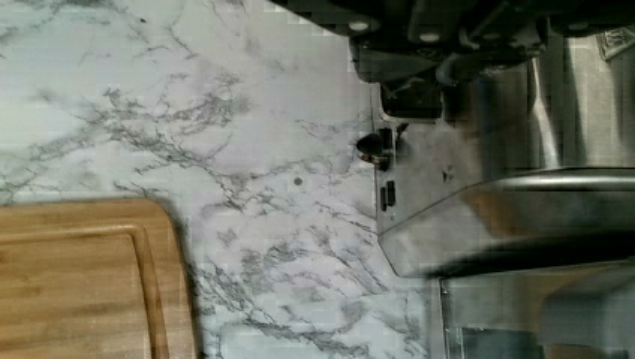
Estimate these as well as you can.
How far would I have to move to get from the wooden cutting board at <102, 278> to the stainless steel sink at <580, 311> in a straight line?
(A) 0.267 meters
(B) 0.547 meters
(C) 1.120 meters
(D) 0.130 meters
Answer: (A) 0.267 meters
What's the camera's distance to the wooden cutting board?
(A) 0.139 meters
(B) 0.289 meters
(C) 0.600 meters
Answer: (B) 0.289 meters
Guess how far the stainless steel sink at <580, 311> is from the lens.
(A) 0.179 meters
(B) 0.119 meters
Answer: (B) 0.119 meters
